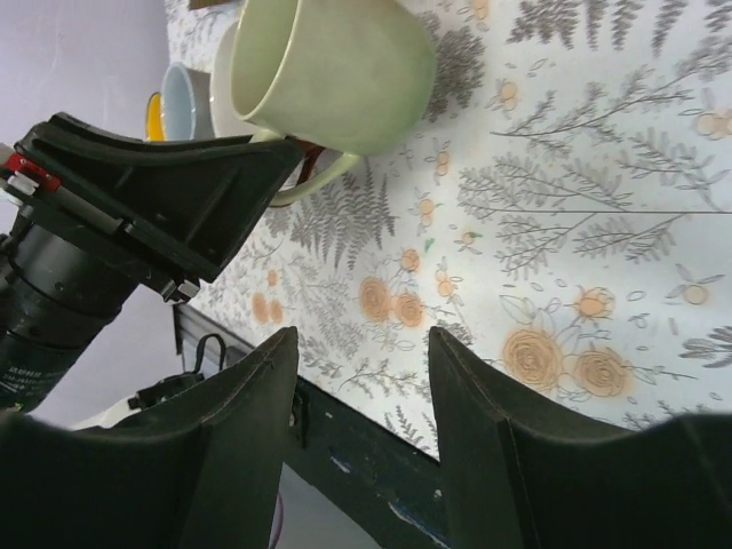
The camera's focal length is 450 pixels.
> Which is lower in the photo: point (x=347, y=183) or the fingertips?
The fingertips
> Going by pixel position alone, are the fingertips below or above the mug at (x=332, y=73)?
Below
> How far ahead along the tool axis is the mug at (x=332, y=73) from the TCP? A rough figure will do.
Approximately 12 cm
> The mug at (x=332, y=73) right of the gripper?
No
